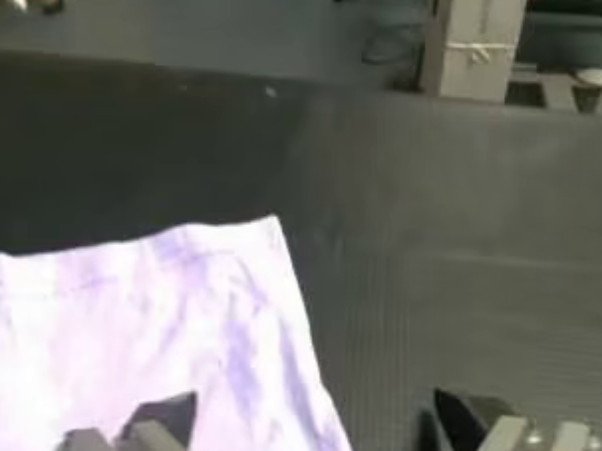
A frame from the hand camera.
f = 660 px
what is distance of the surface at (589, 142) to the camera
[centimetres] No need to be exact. 33 cm
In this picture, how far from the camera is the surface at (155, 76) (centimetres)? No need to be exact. 38 cm
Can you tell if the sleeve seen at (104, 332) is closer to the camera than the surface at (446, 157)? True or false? True
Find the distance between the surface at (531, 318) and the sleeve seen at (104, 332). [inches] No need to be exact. 7 in
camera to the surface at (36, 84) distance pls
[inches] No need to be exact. 15 in
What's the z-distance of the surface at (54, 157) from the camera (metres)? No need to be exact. 0.33 m
